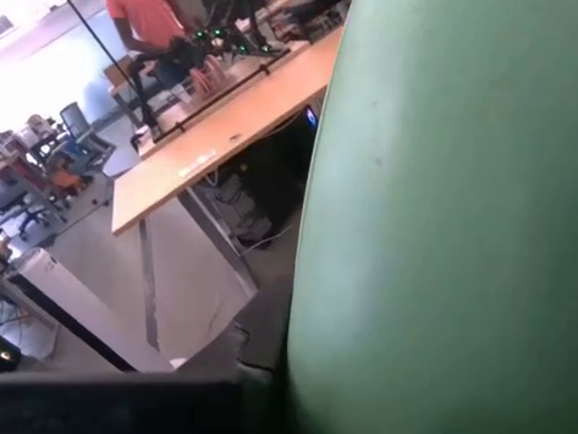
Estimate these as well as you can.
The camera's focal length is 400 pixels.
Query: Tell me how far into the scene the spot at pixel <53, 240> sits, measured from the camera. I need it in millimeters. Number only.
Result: 4590
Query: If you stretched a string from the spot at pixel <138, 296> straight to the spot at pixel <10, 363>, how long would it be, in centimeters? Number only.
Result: 101.2
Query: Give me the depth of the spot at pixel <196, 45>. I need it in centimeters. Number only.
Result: 267.1
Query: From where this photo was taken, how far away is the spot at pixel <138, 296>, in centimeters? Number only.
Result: 272.4
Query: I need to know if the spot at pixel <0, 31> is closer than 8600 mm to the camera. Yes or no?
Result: yes
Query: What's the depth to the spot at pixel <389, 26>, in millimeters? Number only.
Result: 62
